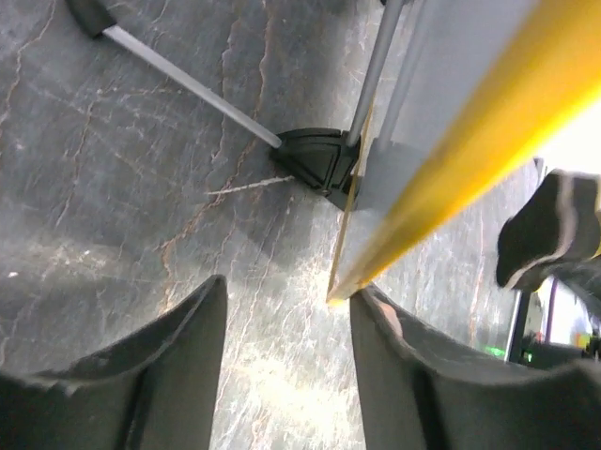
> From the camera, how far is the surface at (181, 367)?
Around 8.1 cm.
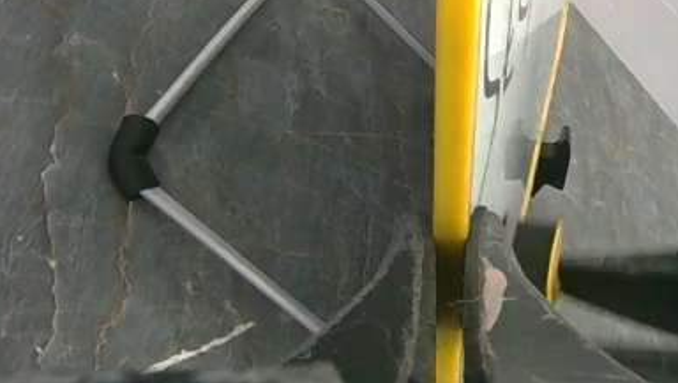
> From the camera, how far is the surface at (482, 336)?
Around 8.7 cm.
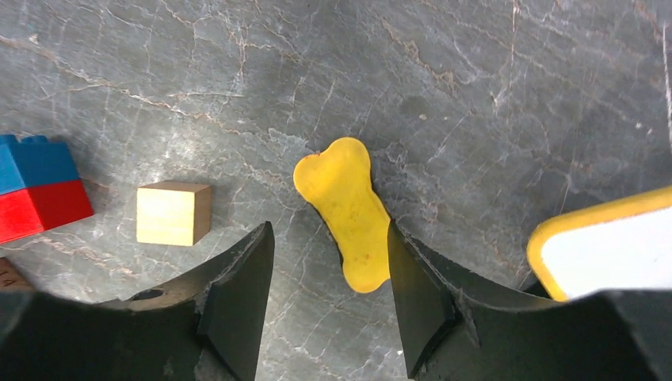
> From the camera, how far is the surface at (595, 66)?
Around 17.2 cm.
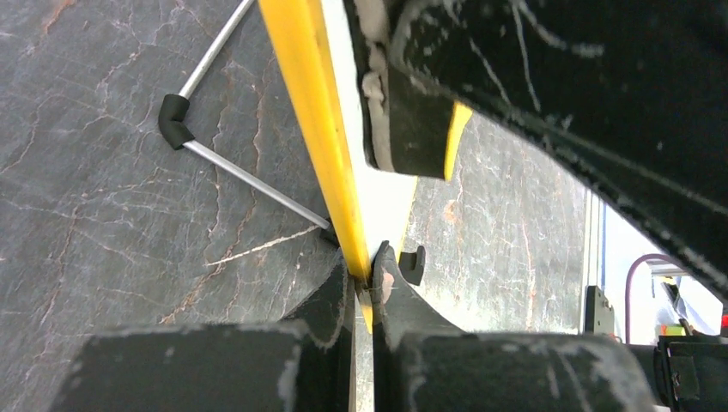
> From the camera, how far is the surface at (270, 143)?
Around 20.9 cm.
